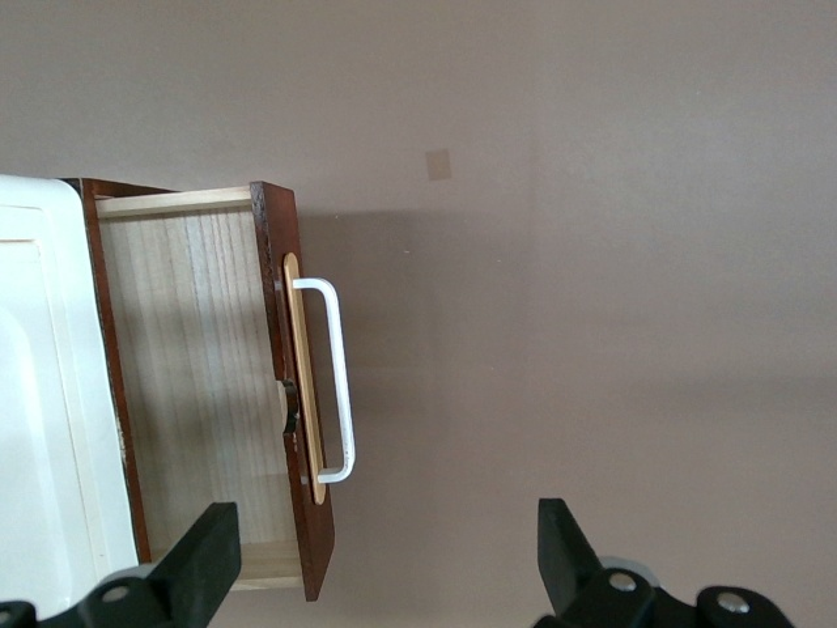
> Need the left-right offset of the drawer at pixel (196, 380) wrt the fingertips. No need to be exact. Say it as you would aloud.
left by eighteen centimetres
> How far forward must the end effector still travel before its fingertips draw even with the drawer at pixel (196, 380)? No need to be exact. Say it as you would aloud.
twenty-six centimetres
